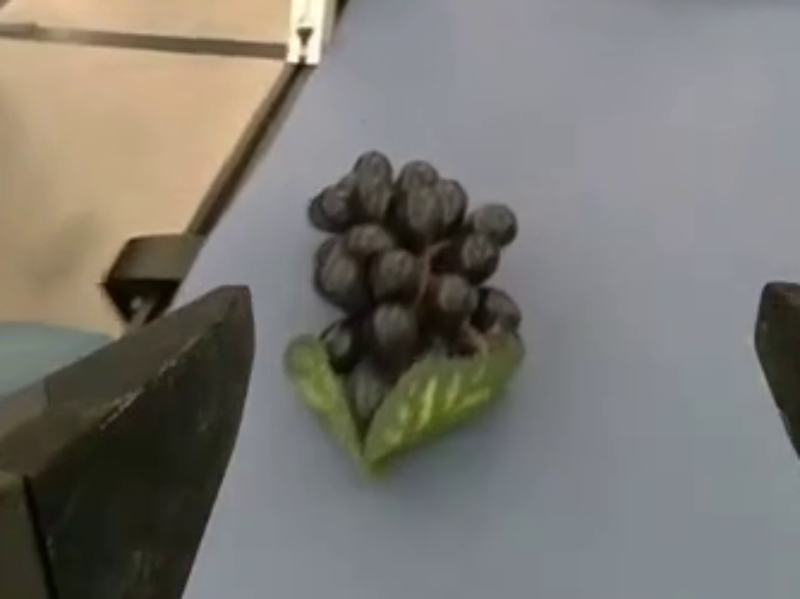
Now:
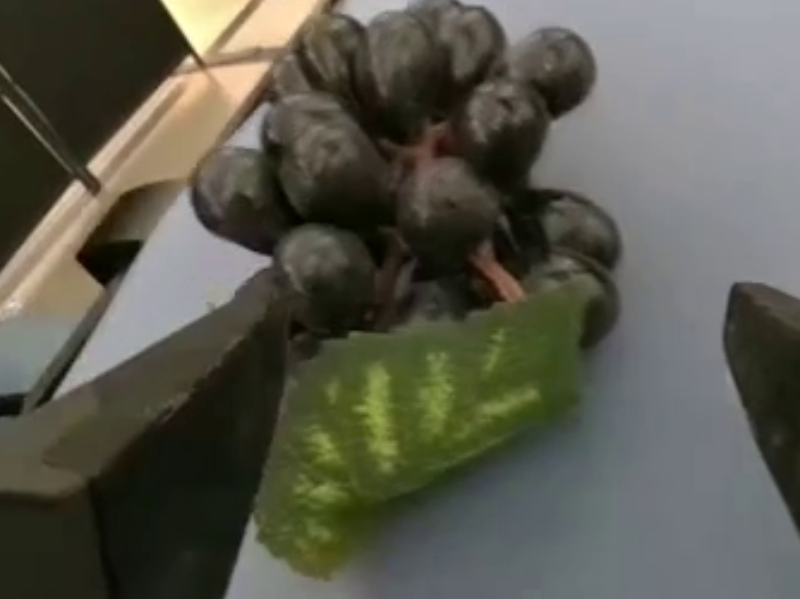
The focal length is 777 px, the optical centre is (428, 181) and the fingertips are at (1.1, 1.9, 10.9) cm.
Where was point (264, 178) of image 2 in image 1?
[361, 273]
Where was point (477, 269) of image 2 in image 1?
[465, 332]
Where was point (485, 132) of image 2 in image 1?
[469, 261]
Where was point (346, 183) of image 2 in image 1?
[408, 283]
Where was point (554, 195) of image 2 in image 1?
[491, 292]
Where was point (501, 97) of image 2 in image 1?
[479, 243]
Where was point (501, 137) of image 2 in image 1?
[479, 266]
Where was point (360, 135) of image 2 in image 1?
[409, 256]
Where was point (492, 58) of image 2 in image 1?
[465, 214]
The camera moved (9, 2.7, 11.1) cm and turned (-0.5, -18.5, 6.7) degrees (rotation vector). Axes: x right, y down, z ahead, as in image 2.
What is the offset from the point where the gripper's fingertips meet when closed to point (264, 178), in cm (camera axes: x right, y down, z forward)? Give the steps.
In image 1: (361, 273)
Lens distortion: small
Corrected for the turn = (361, 273) rotated by (0.5, 18.5, -6.7) degrees = (626, 261)
Parallax in x = 626 - 264 = 362 px
Pixels from centre = 626 - 428 = 198 px
Depth = (focal length * move right - pixels from centre * move ahead) / parallax = (777 * 9 - 198 * 11.1) / 362 = (6993 - 2197.8) / 362 = 4795.2 / 362 = 13.2 cm
Right of the camera = (x - centre x) * depth / focal length = (264 - 428) * 13.2 / 777 = -2.8 cm
Down from the camera = (y - centre y) * depth / focal length = (178 - 181) * 13.2 / 777 = -0.1 cm
From the fingertips = (right, down, depth) - fingertips = (-2.8, -0.1, 13.2) - (1.1, 1.9, 10.9) = (-3.9, -2.0, 2.3) cm
Would closing now pinch that exact spot? no
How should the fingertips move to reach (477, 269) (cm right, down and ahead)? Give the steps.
In image 1: (465, 332)
Lens distortion: small
Corrected for the turn = (465, 332) rotated by (0.5, 18.5, -6.7) degrees = (748, 315)
Parallax in x = 748 - 477 = 271 px
Pixels from centre = 748 - 428 = 320 px
Depth = (focal length * move right - pixels from centre * move ahead) / parallax = (777 * 9 - 320 * 11.1) / 271 = (6993 - 3552) / 271 = 3441 / 271 = 12.7 cm
Right of the camera = (x - centre x) * depth / focal length = (477 - 428) * 12.7 / 777 = 0.8 cm
Down from the camera = (y - centre y) * depth / focal length = (269 - 181) * 12.7 / 777 = 1.4 cm
From the fingertips = (right, down, depth) - fingertips = (0.8, 1.4, 12.7) - (1.1, 1.9, 10.9) = (-0.3, -0.5, 1.8) cm
Would closing now pinch that exact spot? no
